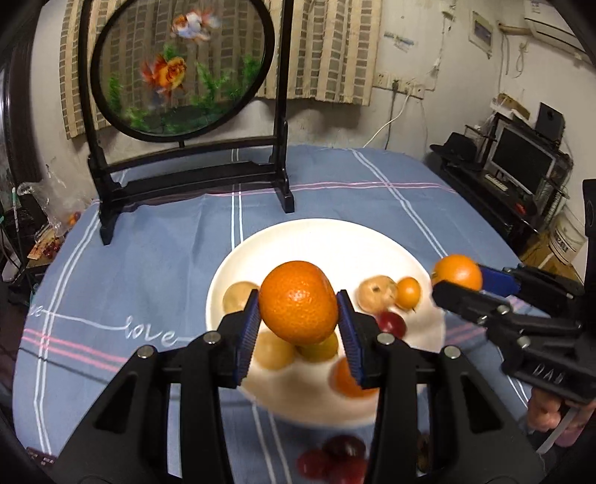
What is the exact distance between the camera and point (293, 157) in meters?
0.525

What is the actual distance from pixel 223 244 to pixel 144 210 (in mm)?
194

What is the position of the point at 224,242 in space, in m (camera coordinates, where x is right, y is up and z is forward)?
(-0.105, -0.008, 0.316)

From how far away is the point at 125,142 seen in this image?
0.787 meters

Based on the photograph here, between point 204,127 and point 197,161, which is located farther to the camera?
point 197,161

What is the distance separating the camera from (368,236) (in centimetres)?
30.2

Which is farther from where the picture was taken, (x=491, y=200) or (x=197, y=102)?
(x=491, y=200)

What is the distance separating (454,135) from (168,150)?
1.274m

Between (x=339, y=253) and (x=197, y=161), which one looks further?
(x=197, y=161)

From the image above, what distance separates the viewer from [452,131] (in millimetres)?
1069

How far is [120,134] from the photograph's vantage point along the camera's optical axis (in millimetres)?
754

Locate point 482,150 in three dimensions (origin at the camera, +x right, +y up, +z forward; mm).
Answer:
(1219, 568, 1061)

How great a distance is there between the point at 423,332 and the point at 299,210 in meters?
0.270

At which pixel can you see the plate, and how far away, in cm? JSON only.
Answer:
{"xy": [320, 238], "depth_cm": 30.5}

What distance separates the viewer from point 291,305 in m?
0.093

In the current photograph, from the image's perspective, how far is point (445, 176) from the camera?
103.8 cm

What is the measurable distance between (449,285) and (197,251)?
28.8 cm

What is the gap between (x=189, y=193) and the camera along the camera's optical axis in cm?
40.4
